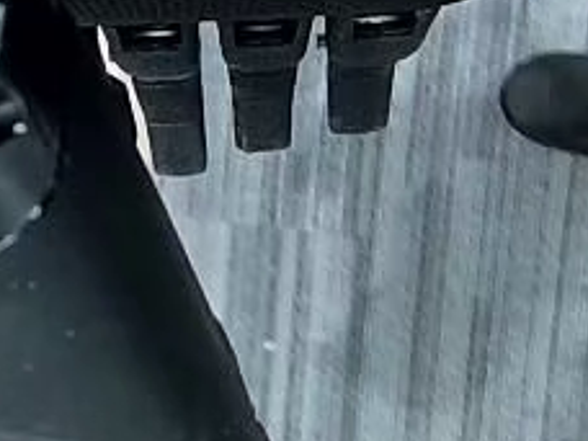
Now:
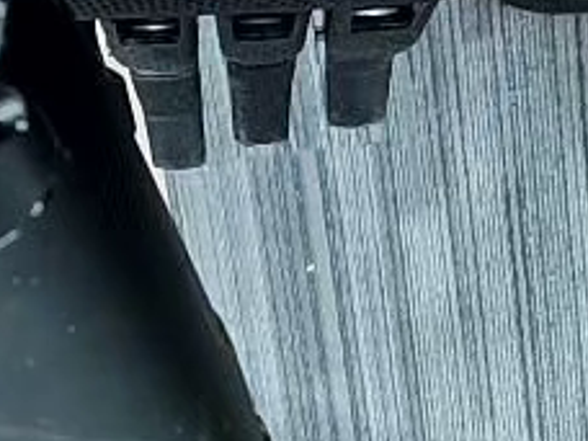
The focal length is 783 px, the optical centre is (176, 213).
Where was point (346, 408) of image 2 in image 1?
out of view
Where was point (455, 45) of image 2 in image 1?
[458, 162]
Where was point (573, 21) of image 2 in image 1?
[575, 167]
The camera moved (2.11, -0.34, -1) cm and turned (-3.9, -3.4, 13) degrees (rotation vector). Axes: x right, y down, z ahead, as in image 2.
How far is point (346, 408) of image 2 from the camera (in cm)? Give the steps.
Match in image 1: out of view, so can't triangulate
Depth ≈ 69.7 cm
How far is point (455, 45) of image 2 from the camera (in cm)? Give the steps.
Match in image 1: (458, 162)
Lens distortion: small
Corrected for the turn = (458, 162) rotated by (3.9, 3.4, -13) degrees = (489, 37)
Parallax in x = 489 − 455 = 34 px
Pixels from centre = 489 − 176 = 313 px
Depth = (focal length × move right − pixels from centre × move ahead) / parallax = (783 × 2.11 − 313 × (-1)) / 34 = (1652.13 − (-313)) / 34 = 1965.13 / 34 = 57.8 cm
